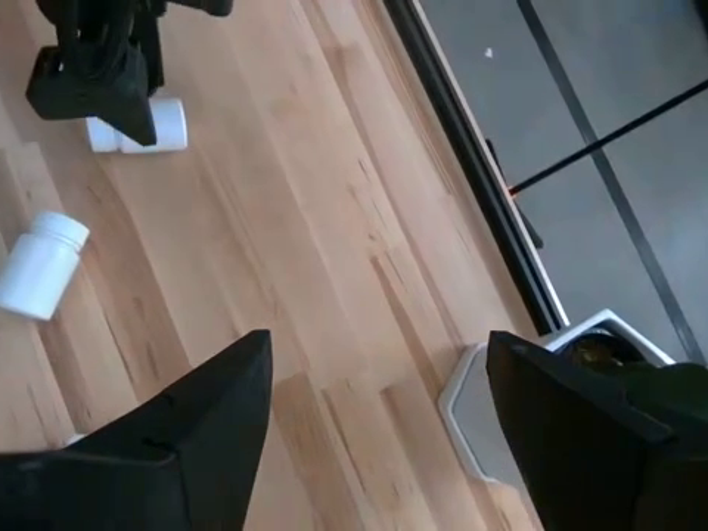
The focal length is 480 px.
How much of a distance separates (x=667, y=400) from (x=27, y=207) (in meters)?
0.45

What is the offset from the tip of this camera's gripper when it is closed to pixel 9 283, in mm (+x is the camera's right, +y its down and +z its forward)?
(-233, -7, 196)

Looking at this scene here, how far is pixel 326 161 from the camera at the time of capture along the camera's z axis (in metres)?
0.45

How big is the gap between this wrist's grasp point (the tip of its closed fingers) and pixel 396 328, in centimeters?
33.3

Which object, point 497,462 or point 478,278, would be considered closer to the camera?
point 497,462

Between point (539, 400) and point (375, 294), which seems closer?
point (539, 400)

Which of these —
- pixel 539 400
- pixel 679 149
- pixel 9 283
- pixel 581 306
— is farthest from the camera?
pixel 679 149

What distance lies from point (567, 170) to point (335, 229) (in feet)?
5.12

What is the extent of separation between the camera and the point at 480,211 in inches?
19.71

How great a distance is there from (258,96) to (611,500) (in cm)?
43.6

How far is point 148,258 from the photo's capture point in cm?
37.6

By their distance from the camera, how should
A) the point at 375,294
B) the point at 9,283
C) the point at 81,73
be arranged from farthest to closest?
the point at 375,294 → the point at 9,283 → the point at 81,73

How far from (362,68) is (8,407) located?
1.381ft

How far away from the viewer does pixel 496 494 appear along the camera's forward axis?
1.438ft

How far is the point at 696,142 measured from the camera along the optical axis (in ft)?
6.73

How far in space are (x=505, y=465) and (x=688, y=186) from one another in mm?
2085

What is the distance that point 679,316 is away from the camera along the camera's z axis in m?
1.79

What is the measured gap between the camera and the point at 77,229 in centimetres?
33.4

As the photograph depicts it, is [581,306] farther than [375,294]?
Yes

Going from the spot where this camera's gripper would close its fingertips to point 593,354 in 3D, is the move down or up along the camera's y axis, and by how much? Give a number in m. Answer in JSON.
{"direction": "down", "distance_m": 0.045}

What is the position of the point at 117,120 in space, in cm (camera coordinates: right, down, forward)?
(-12.8, -7.9, 25.5)

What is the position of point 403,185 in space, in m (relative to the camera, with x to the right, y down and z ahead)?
(0.048, -0.079, 0.474)

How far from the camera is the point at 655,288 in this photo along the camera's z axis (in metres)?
1.78

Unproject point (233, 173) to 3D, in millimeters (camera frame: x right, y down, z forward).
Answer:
(-105, -80, 416)

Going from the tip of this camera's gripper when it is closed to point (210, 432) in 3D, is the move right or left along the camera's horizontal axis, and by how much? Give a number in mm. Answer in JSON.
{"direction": "left", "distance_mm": 28}

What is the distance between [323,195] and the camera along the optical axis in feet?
1.45

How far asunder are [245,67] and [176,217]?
160mm
